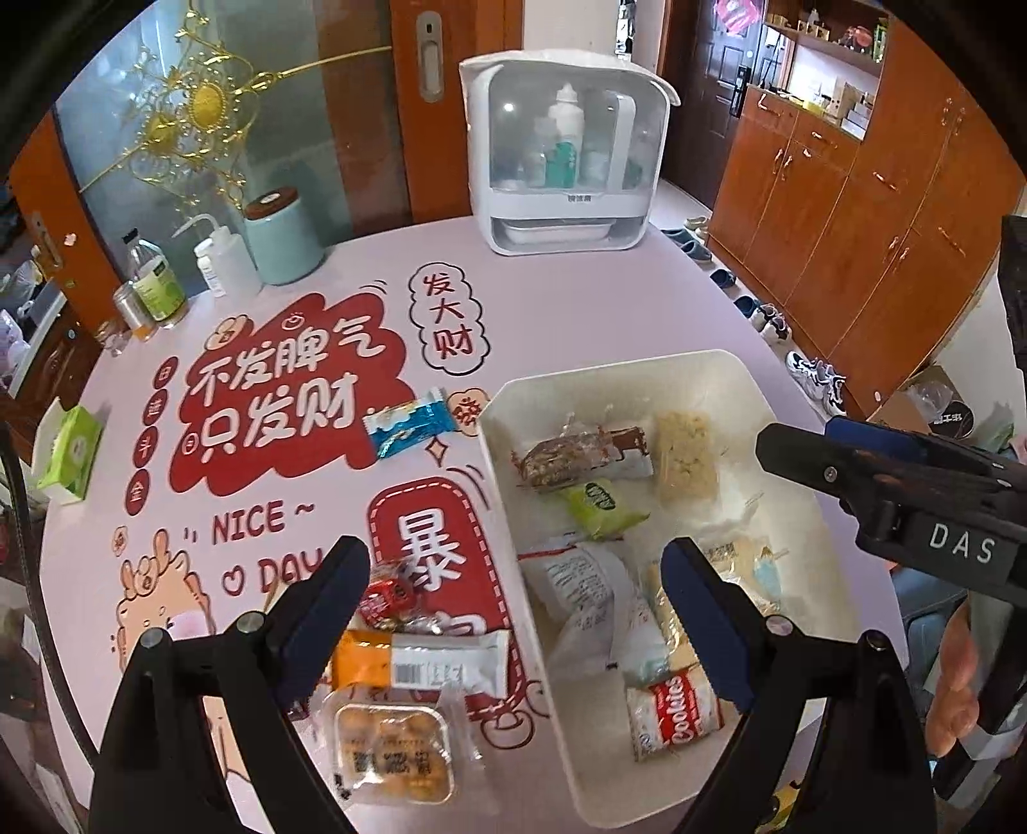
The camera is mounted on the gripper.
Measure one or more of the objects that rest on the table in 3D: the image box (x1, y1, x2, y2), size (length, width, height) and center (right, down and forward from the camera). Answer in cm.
- clear plastic snack package: [511, 427, 653, 489]; [12.0, 4.2, 3.1]; [5.9, 3.9, 33.2] cm
- blue snack package: [363, 387, 457, 459]; [7.7, 4.3, 2.1]; [-9.7, 0.6, 35.7] cm

